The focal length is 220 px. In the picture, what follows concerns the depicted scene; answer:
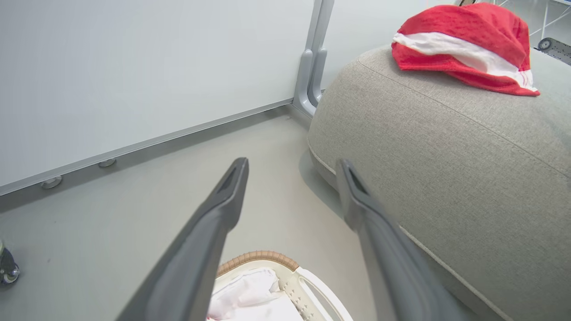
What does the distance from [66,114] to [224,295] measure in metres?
0.412

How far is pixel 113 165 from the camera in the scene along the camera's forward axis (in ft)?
1.693

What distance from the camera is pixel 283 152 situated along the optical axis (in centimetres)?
65.6

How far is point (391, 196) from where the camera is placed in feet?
1.260

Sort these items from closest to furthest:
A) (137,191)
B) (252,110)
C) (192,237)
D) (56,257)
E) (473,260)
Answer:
1. (192,237)
2. (473,260)
3. (56,257)
4. (137,191)
5. (252,110)

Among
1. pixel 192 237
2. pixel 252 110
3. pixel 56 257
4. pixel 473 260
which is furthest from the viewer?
pixel 252 110

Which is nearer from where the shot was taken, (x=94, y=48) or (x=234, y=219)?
(x=234, y=219)

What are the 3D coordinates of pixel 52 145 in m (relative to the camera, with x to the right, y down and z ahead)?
(-0.434, -0.014, 0.379)

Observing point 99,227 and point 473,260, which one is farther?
point 99,227

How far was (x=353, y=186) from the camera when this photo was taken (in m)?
0.090

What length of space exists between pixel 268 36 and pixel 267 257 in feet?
1.642

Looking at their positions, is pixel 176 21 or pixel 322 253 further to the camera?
pixel 322 253

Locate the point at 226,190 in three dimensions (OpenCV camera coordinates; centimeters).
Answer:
(-2.3, 1.4, 8.4)

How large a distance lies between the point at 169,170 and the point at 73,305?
0.302m

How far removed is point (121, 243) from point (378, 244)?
1.624 feet

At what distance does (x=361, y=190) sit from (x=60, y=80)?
0.486m

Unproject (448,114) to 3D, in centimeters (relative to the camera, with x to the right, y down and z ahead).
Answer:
(23.3, -5.5, 30.4)

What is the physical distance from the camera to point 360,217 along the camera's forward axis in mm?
81

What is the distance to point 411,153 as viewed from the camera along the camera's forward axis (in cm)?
33.4

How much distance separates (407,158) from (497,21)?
0.227m

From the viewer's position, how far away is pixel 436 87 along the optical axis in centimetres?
32.5

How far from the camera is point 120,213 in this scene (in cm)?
43.7

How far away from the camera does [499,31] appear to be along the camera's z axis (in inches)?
11.01
